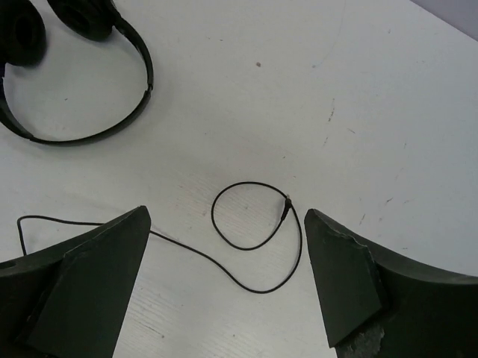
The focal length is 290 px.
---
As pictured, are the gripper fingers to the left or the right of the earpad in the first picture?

right

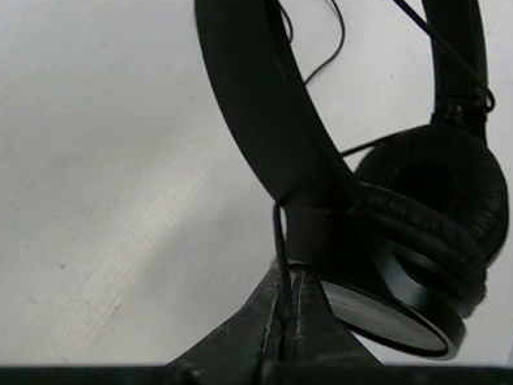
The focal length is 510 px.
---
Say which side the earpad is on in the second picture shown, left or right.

right

